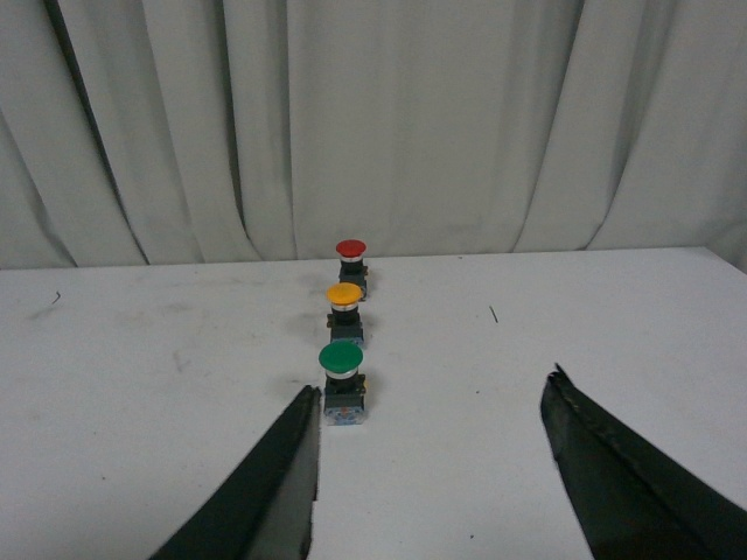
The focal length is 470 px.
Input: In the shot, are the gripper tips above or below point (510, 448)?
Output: above
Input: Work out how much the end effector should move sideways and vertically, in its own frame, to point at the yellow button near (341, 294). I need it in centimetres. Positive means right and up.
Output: -4.4, -18.2
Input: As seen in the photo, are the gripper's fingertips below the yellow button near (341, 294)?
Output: yes
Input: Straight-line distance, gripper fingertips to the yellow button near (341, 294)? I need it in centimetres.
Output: 38.8
